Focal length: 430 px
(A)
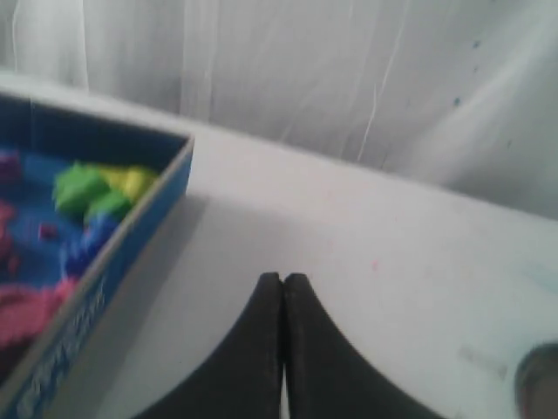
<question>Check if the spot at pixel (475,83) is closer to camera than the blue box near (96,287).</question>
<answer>No</answer>
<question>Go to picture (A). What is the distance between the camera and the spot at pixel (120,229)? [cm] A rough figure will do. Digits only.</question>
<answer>35</answer>
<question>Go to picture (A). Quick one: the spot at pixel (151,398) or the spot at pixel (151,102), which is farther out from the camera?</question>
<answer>spot at pixel (151,102)</answer>
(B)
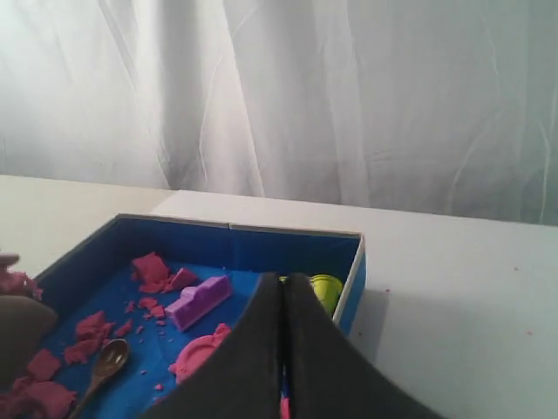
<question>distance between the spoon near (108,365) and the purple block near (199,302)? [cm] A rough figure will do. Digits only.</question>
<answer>13</answer>
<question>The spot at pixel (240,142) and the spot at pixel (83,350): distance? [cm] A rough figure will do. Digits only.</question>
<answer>62</answer>
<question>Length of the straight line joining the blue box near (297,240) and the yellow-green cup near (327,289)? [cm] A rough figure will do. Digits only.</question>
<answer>9</answer>
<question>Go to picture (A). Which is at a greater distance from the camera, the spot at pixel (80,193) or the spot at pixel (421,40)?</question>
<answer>spot at pixel (421,40)</answer>
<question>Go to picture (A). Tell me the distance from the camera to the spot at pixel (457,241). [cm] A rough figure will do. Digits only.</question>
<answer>66</answer>
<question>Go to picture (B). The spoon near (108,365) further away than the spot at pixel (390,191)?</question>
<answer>No</answer>
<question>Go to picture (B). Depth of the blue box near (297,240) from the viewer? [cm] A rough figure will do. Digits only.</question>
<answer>63</answer>
